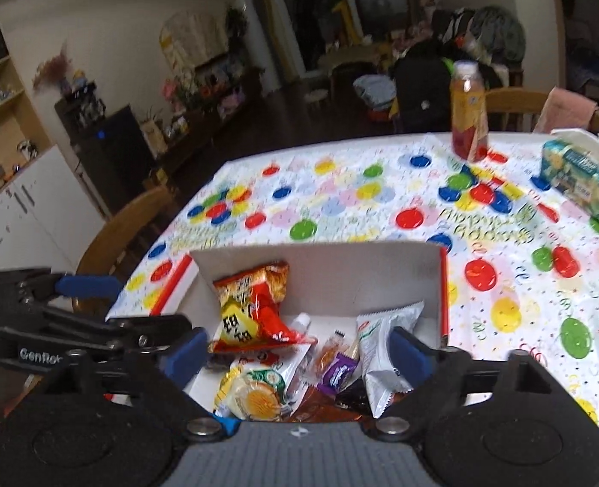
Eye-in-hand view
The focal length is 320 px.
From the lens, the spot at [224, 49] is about 3709 millimeters away.
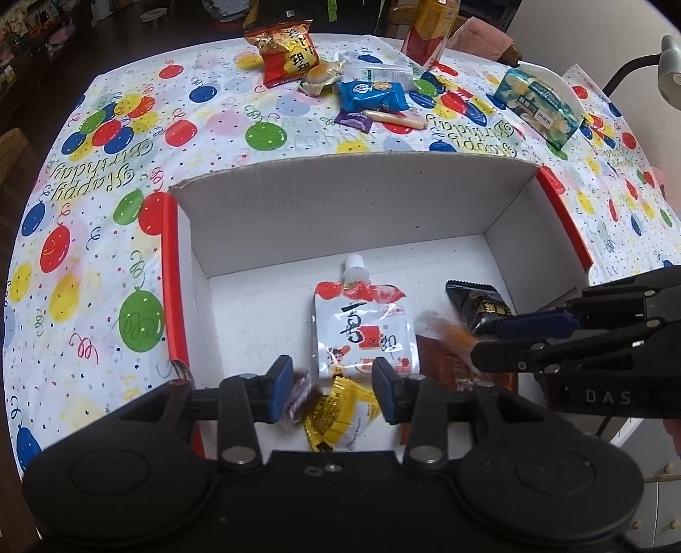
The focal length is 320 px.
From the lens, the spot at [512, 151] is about 382 millimeters away.
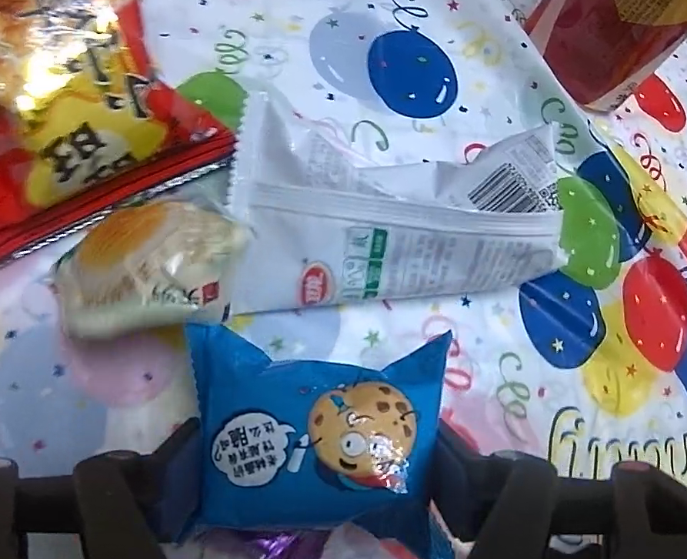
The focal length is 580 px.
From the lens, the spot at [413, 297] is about 198 millimeters away.
